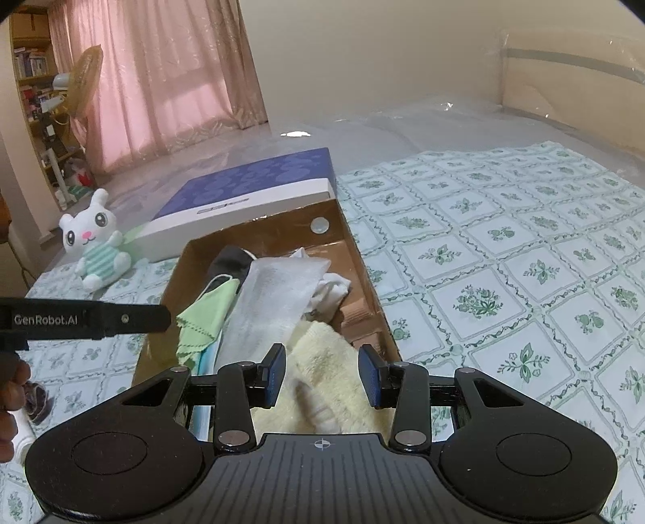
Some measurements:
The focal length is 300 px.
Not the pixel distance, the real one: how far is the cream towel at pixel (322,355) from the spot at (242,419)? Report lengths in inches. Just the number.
5.9
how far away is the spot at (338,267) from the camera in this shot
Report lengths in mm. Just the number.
372
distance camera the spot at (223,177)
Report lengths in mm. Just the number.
607
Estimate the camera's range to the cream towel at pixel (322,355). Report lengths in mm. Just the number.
215
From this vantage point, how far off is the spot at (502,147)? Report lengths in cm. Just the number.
63.8
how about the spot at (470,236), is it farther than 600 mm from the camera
nope
